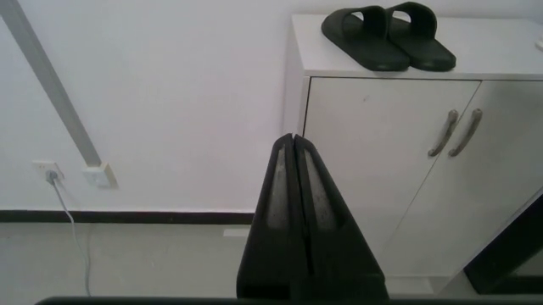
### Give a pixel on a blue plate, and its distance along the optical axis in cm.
I can't answer that: there isn't a blue plate in the photo.

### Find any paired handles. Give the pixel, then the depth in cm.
(448, 133), 40.8 cm

